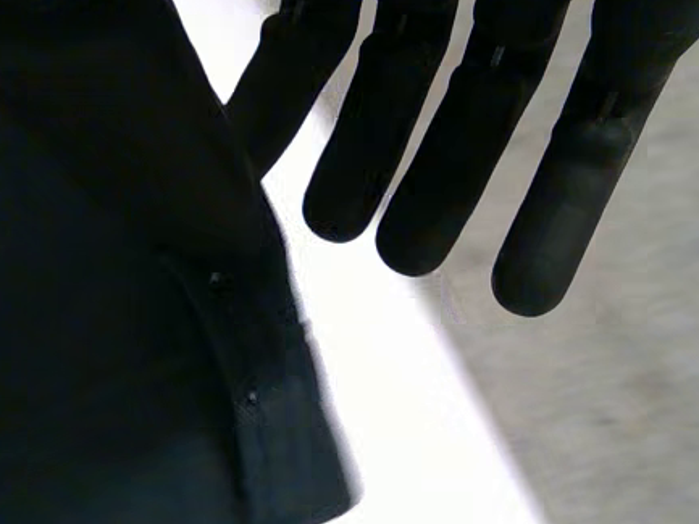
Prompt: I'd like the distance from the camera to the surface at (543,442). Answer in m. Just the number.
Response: 0.645

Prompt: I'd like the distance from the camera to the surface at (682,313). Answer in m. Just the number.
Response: 0.566

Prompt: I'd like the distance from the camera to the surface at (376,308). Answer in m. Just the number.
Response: 0.601

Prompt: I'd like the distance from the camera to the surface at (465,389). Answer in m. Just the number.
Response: 0.665

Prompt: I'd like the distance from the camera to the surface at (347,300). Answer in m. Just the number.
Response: 0.566

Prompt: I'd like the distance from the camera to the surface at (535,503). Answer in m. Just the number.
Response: 0.650

